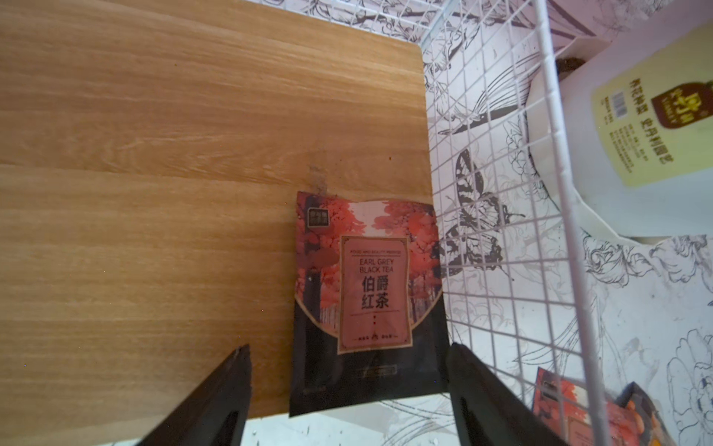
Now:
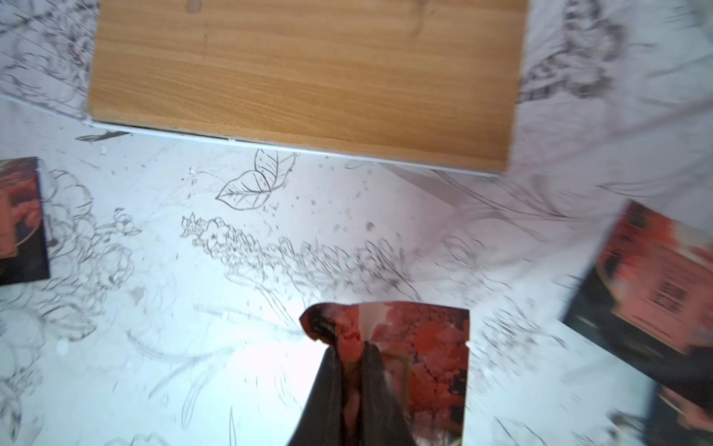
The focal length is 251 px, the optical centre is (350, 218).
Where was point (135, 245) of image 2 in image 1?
out of view
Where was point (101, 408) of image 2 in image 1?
out of view
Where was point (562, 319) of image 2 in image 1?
out of view
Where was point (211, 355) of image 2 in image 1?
out of view
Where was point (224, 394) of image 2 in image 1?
out of view
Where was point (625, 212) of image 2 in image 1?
[538, 383]
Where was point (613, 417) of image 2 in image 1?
out of view
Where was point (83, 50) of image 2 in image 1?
out of view
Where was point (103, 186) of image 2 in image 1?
out of view
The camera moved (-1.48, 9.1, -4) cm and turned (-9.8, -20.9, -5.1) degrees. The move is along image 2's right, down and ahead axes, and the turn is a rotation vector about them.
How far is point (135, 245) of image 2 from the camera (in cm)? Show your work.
Match in image 1: out of view, so can't triangulate
Estimated depth ≈ 18.5 cm
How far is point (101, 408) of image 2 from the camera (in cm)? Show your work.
Match in image 1: out of view, so can't triangulate
Estimated depth ≈ 18.6 cm
